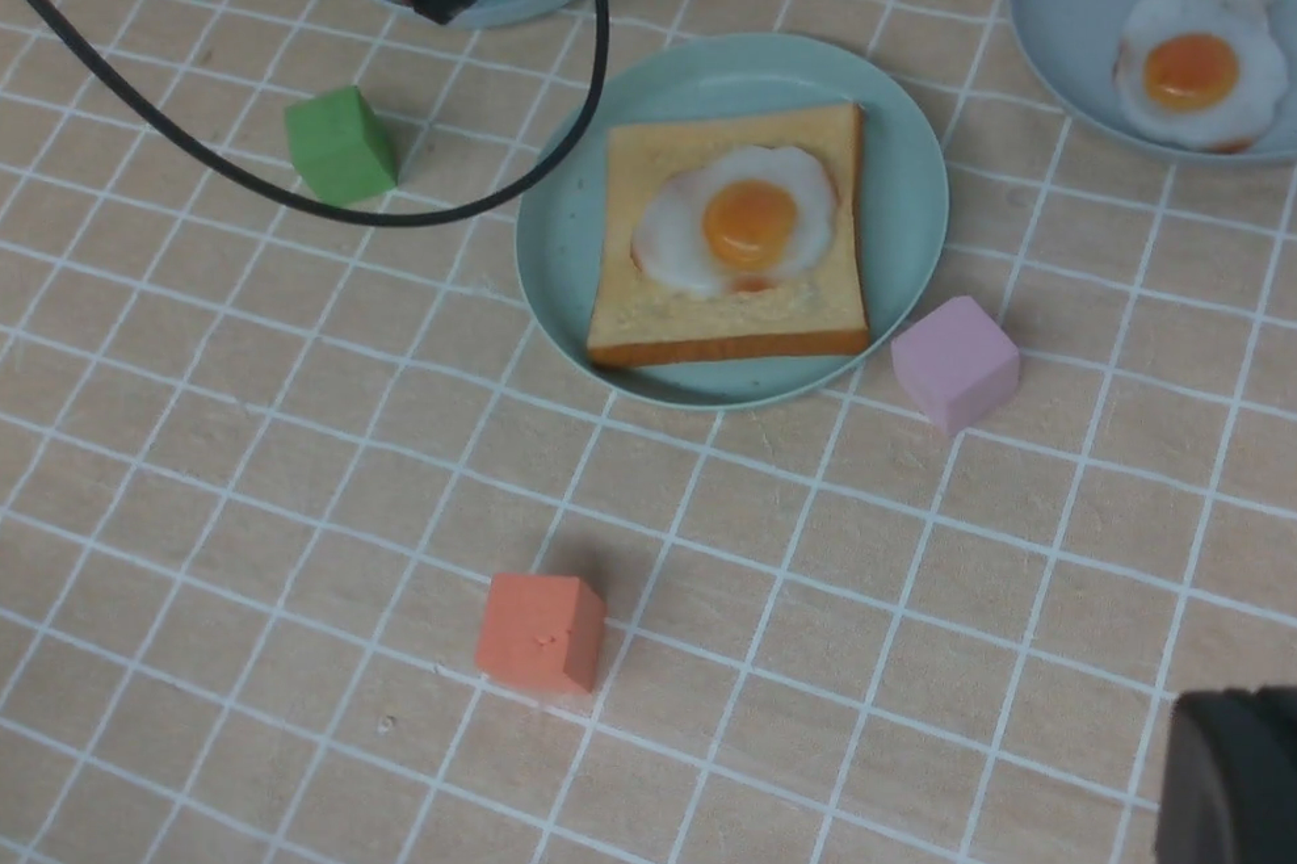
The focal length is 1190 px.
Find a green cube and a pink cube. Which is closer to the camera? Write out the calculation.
Green cube: at (336, 135), depth ≈ 53.0 cm
Pink cube: at (955, 352), depth ≈ 44.8 cm
Compare the depths: 44.8 < 53.0
Closer: pink cube
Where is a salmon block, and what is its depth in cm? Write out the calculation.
Pixel: (546, 612)
Edge pixels: (483, 622), (601, 641)
Apparent size = √((601 - 483)² + (641 - 622)²) = 120 px
Actual size ≈ 4.4 cm
Depth = focal length × actual size / apparent size = 1190 × 4.4 / 120 = 43.6 cm
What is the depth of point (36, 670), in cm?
49.5
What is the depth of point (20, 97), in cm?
61.5
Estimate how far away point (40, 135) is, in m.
0.604
